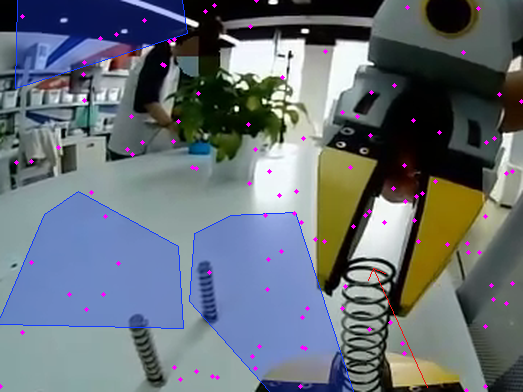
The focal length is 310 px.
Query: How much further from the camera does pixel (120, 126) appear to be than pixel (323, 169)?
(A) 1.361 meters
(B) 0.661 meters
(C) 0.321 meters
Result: A
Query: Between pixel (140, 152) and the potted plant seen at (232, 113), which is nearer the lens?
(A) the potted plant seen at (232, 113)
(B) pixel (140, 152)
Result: A
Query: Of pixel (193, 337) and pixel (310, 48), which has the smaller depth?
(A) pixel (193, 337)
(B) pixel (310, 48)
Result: A
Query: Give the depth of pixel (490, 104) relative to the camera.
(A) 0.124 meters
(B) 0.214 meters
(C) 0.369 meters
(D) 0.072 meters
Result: A
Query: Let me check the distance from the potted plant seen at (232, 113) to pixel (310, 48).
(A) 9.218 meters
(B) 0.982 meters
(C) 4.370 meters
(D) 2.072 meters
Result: C
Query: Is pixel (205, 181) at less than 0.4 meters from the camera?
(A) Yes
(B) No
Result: B
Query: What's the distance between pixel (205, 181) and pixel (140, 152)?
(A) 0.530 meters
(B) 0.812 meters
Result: B
